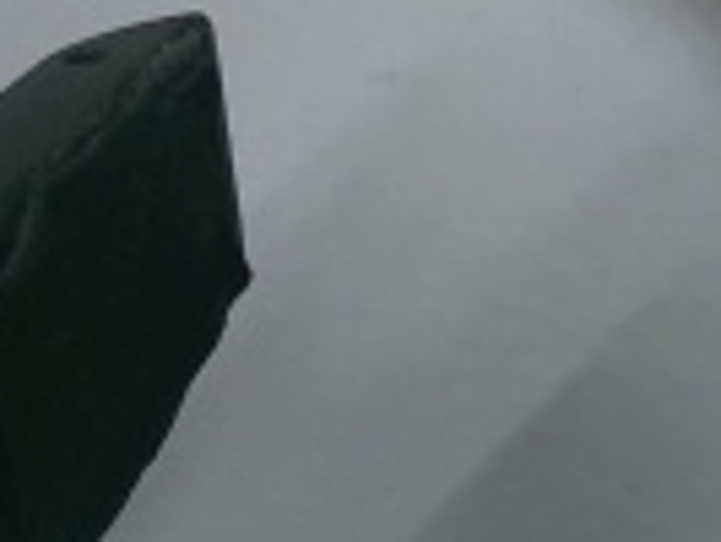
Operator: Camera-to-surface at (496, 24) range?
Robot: Roughly 0.156 meters.
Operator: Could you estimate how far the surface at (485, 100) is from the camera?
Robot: 0.152 meters, roughly.
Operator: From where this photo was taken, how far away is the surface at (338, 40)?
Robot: Close to 0.162 meters.
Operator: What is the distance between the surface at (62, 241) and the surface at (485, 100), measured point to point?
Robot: That's roughly 0.081 meters.
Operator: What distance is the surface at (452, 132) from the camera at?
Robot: Maybe 0.152 meters.
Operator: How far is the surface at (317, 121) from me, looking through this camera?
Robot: The surface at (317, 121) sits about 0.158 meters away.
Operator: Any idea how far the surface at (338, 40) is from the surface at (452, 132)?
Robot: Just about 0.023 meters.
